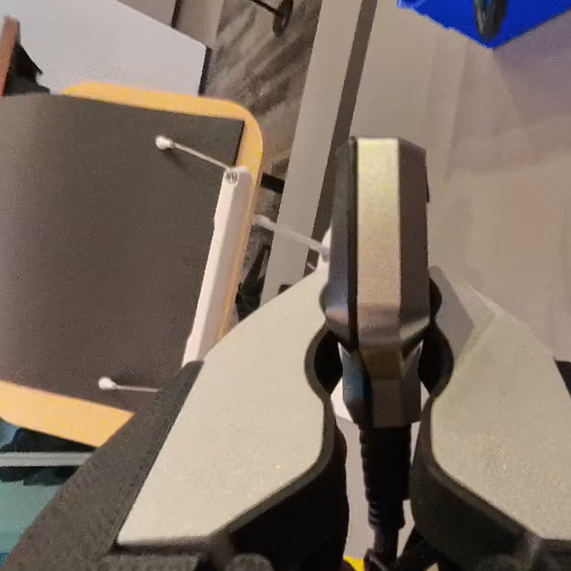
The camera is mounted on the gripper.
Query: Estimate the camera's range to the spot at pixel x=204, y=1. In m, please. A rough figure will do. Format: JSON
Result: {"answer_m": 5.21}
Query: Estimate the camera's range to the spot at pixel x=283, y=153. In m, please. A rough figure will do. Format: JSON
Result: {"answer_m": 2.81}
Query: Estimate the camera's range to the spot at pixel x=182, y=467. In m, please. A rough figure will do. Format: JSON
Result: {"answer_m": 0.07}
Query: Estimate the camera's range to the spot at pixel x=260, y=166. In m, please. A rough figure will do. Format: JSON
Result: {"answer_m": 0.46}
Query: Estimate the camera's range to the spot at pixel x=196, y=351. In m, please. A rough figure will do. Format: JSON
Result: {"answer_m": 0.43}
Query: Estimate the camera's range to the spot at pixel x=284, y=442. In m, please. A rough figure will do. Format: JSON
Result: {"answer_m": 0.08}
